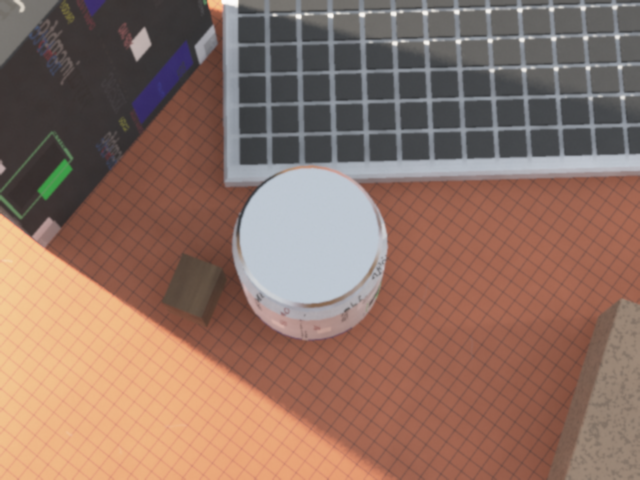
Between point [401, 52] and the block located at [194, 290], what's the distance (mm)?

190

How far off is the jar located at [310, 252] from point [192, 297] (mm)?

91

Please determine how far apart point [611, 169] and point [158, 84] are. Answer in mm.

268

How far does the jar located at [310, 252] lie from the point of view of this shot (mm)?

629

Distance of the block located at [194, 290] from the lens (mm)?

688

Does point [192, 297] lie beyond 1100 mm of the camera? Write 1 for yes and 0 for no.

0

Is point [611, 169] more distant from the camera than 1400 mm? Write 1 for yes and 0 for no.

0

